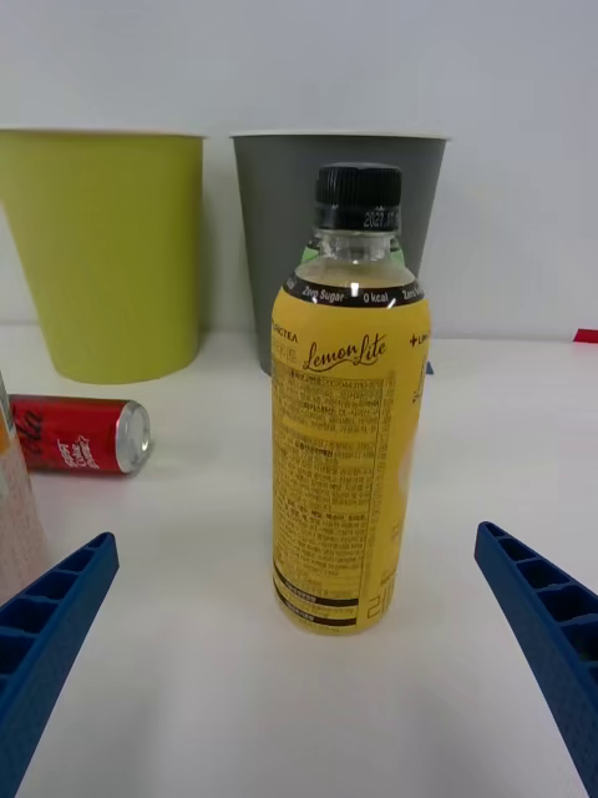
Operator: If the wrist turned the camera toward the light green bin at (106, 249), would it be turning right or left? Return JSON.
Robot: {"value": "left"}
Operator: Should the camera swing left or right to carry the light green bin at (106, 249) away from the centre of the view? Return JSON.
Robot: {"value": "right"}
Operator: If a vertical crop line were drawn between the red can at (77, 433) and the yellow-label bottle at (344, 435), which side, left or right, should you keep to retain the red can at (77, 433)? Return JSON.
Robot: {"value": "left"}
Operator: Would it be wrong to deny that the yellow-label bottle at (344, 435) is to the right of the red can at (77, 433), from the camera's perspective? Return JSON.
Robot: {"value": "yes"}
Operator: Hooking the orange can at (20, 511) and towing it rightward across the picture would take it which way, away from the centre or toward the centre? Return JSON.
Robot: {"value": "toward the centre"}
